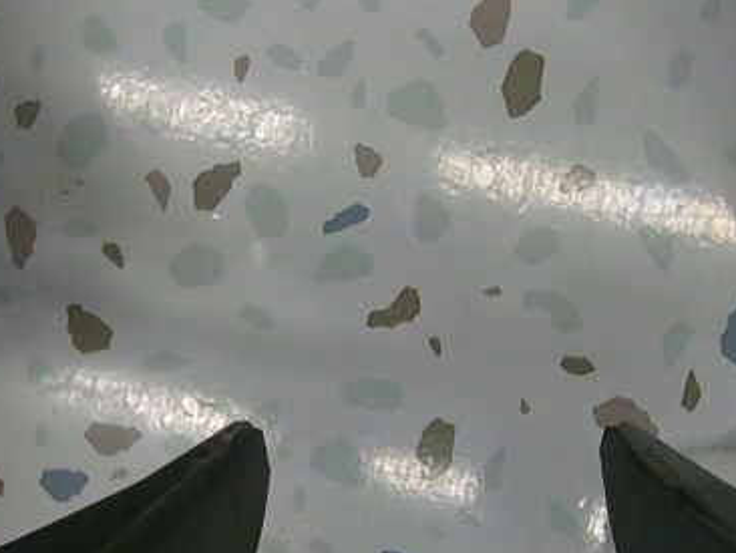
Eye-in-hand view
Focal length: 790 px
57 cm — is the point at (405, 274) closer than that to the camera? Return a boolean.
True
Give me the depth of the point at (628, 459).
12.7 cm.
Need depth of the point at (650, 324) from the camera.
23.9 cm.
